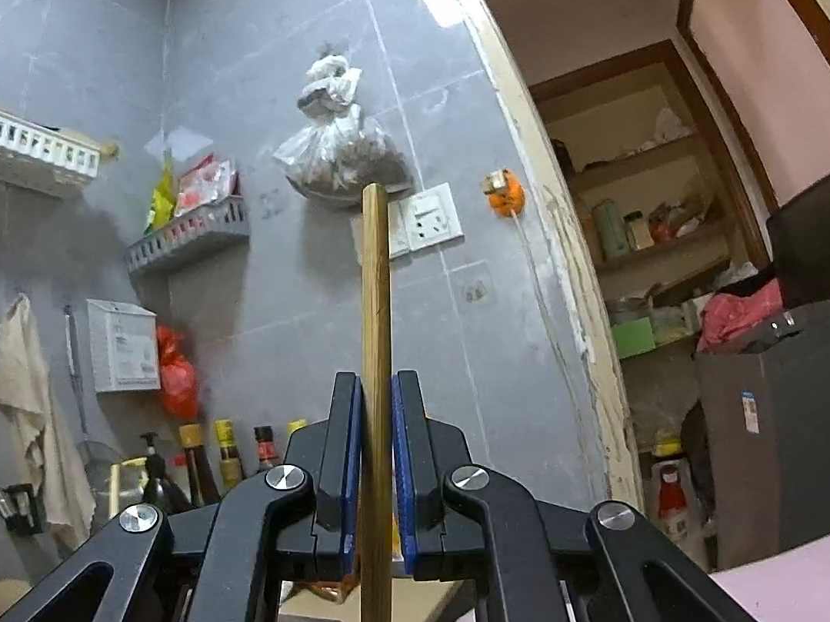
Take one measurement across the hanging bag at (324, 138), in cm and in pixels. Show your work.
Physical span ≈ 16.1 cm
Edges: (277, 163), (368, 116)
Apparent span = √((368 - 277)² + (163 - 116)²) = 102 px
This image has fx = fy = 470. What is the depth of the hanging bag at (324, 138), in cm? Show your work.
Depth = focal length · physical span / apparent span = 470 · 16.1 / 102 = 74.2 cm
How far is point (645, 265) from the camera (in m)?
1.677
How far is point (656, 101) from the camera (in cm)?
174.3
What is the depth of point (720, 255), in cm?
152.8
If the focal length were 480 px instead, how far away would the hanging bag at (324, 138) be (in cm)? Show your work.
Depth = focal length · physical span / apparent span = 480 · 16.1 / 102 = 75.8 cm
